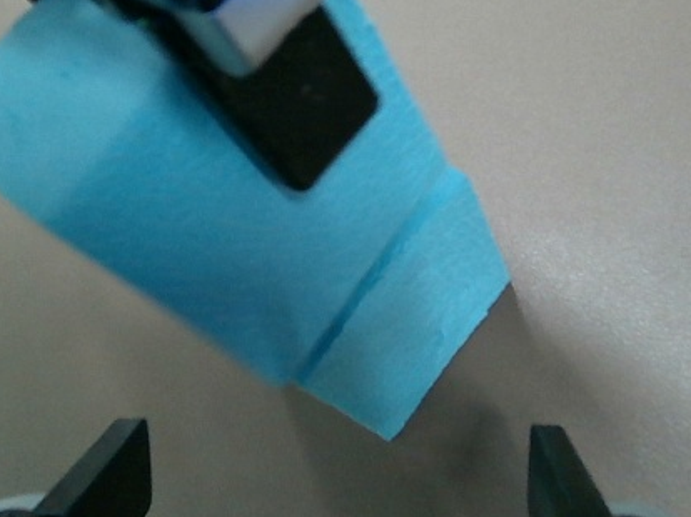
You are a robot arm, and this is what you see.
<question>What 3D move, in the hand's own frame, puts the fingertips on the held block at pixel column 169, row 175 (meters)?</question>
<answer>Left: 0.024m, up: 0.071m, back: 0.054m</answer>
